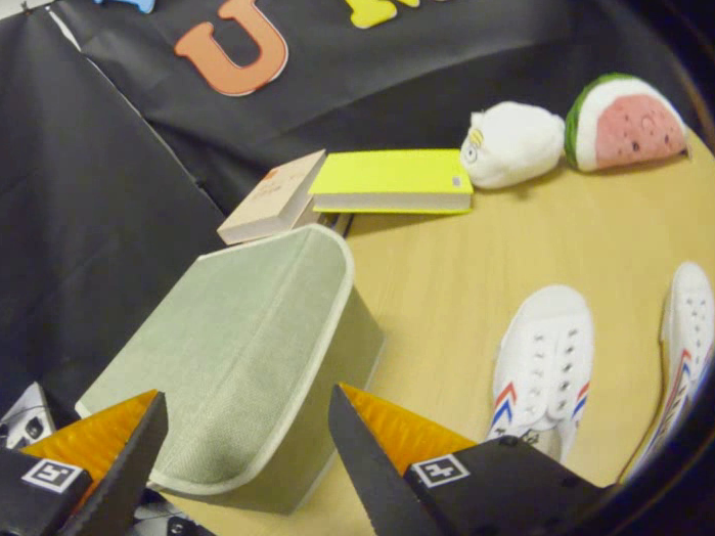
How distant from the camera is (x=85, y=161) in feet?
2.153

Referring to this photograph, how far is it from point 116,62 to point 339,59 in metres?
0.704

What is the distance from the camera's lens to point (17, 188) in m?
0.508

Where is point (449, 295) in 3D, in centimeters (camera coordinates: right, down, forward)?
(11.5, 3.7, 39.2)

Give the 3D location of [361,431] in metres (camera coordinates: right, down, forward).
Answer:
(0.007, 0.069, 0.111)

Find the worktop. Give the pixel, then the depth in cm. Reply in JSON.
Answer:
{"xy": [464, 291], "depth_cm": 38.3}

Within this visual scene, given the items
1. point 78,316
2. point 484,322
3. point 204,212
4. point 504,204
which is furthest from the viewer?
point 204,212

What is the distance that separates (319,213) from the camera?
0.549 m

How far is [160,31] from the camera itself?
553 millimetres

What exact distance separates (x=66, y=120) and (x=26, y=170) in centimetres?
22.4

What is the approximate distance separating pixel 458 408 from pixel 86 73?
1310 millimetres

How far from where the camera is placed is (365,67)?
0.580 m

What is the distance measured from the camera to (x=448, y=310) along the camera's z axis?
372 millimetres

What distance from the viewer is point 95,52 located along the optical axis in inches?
22.40

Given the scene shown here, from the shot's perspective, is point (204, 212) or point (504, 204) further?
point (204, 212)

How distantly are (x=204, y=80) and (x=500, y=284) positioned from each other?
0.874m

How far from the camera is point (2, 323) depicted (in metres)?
0.484

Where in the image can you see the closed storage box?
[239, 353]

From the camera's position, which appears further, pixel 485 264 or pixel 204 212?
pixel 204 212
